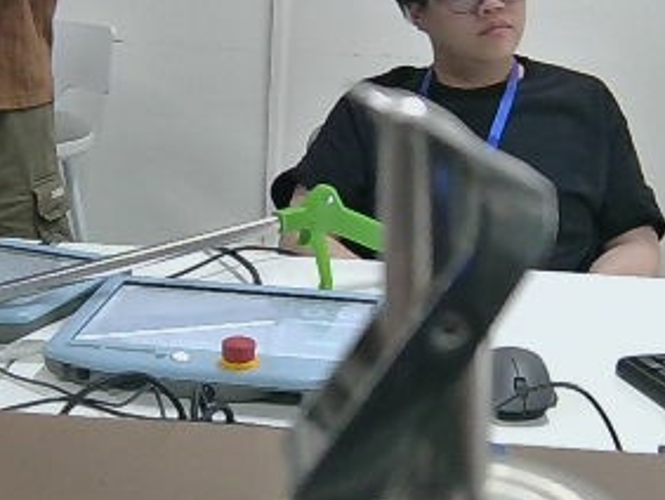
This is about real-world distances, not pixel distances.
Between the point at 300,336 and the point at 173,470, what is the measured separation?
16.45 inches

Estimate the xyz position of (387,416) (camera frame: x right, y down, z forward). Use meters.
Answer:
(0.010, 0.029, 0.192)

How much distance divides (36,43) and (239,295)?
74.8 centimetres

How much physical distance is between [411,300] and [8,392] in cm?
76.6

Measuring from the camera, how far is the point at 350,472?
0.643 ft

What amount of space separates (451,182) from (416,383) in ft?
0.117

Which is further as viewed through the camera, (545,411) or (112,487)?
(545,411)

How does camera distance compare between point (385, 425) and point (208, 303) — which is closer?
point (385, 425)

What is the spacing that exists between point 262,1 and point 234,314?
5.028ft

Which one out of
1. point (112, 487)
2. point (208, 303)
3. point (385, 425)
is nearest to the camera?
point (385, 425)

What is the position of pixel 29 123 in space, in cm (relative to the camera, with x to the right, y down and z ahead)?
(-45.8, -19.1, 165.3)

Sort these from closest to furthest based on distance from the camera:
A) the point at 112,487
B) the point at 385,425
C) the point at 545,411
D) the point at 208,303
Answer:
the point at 385,425 → the point at 112,487 → the point at 545,411 → the point at 208,303

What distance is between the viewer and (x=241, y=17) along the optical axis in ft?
8.053

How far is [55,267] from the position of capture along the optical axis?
1.127m

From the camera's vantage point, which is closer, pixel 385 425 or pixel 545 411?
pixel 385 425

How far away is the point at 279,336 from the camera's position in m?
0.996

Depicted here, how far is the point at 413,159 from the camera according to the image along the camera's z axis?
0.636 ft

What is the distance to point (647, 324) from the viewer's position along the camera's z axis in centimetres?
115.7

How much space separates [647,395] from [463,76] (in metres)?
0.775

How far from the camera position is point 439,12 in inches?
61.57

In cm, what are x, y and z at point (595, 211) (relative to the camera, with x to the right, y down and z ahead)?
(39.1, -5.8, 161.9)

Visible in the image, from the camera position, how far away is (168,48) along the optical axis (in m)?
2.477

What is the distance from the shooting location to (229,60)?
2.479m
